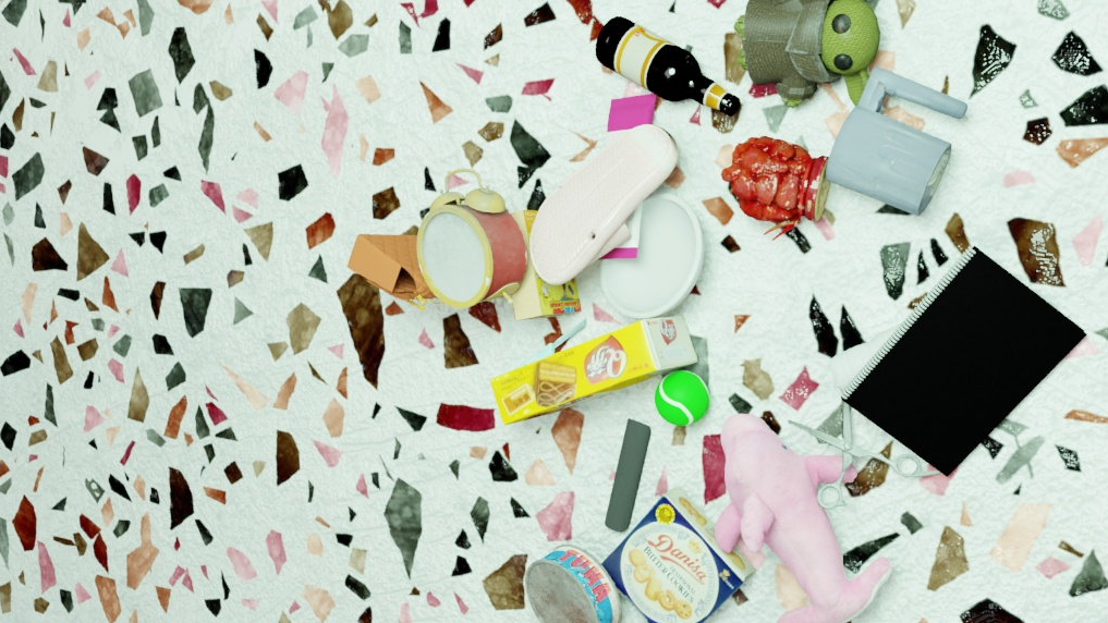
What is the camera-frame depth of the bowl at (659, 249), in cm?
117.3
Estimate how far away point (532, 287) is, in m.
1.209
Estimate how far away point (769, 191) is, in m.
1.040
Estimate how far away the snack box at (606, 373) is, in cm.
120.3
